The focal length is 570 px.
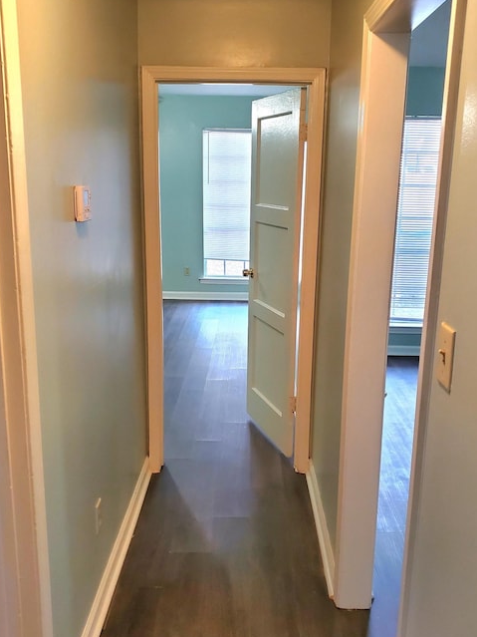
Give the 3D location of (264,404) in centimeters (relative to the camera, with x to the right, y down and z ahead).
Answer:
(16, 53, 353)

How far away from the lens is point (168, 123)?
7.09 meters

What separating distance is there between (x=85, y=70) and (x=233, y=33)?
1077 mm

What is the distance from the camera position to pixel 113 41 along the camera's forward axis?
7.08 feet

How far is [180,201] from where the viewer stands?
7.27 meters

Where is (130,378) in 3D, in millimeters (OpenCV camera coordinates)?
(-492, 275, 2602)

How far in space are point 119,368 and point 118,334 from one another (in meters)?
0.14

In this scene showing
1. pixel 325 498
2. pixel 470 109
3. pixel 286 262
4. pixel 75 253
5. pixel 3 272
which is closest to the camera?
pixel 470 109

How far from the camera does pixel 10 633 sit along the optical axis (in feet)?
4.75

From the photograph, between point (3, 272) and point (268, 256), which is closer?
point (3, 272)

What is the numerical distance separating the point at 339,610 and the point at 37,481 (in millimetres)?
1316

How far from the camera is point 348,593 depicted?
2106 millimetres

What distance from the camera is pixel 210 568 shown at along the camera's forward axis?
2332mm

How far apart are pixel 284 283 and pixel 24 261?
77.8 inches

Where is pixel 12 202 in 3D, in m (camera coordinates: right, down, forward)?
(-0.49, -0.25, 1.25)

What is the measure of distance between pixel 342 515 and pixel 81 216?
139cm

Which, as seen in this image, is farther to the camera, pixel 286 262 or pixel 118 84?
pixel 286 262

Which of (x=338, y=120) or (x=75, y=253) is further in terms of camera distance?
(x=338, y=120)

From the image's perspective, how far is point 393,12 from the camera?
5.09ft

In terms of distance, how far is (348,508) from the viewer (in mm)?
2053

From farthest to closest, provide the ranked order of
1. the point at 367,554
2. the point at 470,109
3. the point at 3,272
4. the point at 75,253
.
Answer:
the point at 367,554 → the point at 75,253 → the point at 3,272 → the point at 470,109

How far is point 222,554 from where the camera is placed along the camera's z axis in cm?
242

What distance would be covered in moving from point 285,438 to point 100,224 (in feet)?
5.82
